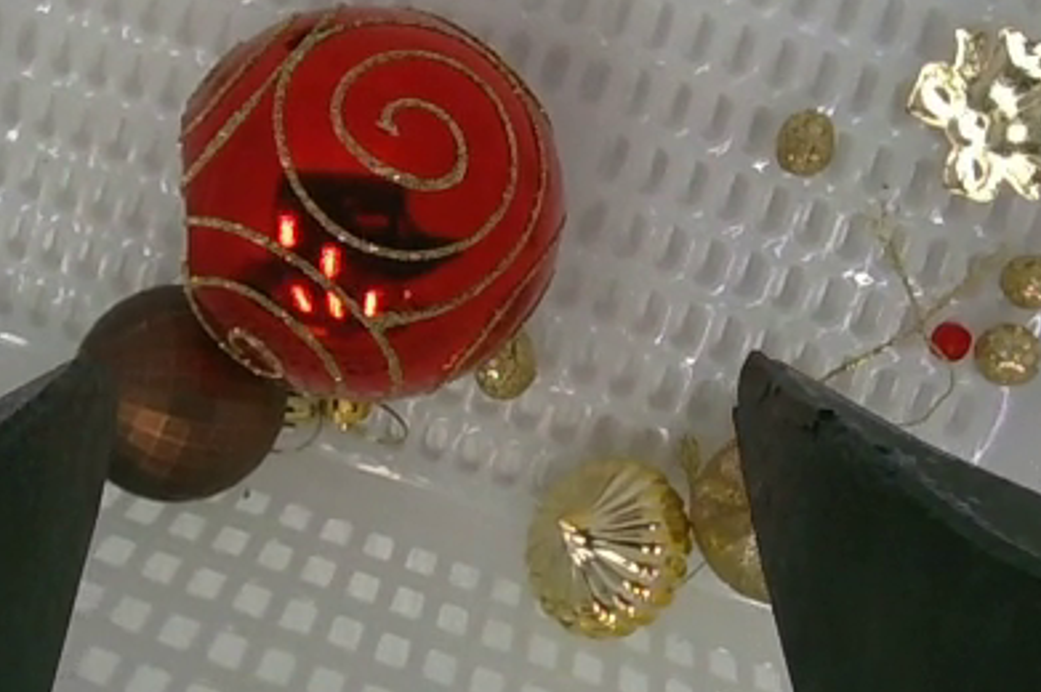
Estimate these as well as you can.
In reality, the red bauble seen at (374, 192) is 6.7 cm wide.
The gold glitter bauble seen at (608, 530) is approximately 3.6 cm in width.
